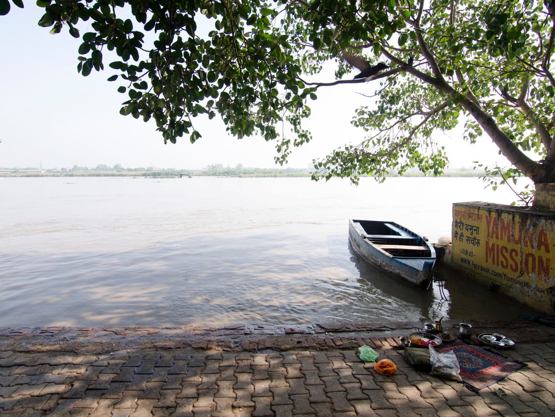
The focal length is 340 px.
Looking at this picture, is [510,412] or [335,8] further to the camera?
[335,8]

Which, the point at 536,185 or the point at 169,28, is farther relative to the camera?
the point at 536,185

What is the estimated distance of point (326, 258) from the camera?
39.7ft

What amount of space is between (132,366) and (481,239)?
728 cm

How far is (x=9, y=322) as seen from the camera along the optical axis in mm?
6487

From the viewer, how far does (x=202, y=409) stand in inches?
120

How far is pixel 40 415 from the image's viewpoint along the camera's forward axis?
2.92 metres

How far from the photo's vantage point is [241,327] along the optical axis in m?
5.31

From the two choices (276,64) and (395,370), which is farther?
(276,64)

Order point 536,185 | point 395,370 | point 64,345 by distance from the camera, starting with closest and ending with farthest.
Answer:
1. point 395,370
2. point 64,345
3. point 536,185

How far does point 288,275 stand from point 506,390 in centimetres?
666

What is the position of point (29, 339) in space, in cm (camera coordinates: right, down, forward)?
(-352, 186, 468)

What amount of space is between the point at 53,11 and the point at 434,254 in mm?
8591

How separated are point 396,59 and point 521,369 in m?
6.51

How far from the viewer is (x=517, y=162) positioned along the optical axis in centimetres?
755

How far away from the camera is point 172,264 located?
36.4 feet

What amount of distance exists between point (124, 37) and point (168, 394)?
139 inches

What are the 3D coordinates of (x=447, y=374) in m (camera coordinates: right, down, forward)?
(1.78, 1.74, 3.63)

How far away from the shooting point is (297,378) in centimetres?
358

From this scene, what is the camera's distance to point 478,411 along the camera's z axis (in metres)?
3.09

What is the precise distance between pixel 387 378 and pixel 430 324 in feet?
5.97

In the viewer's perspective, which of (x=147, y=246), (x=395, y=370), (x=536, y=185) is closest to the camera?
(x=395, y=370)

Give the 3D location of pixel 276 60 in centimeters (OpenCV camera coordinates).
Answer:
(-2, -202, 465)
